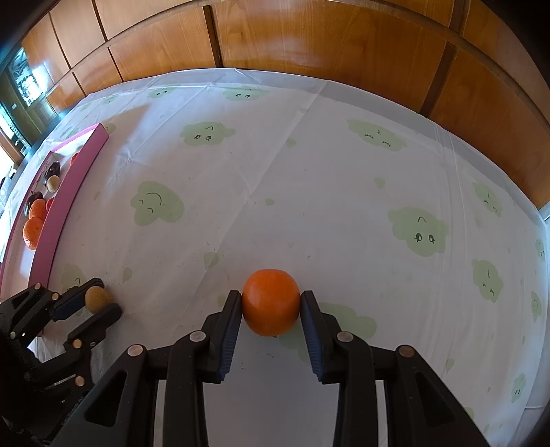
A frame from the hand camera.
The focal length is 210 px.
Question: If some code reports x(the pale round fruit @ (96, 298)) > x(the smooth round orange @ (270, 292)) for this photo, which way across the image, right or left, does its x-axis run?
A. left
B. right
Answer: A

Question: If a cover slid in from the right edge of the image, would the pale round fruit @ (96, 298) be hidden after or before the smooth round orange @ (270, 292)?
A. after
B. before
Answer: A

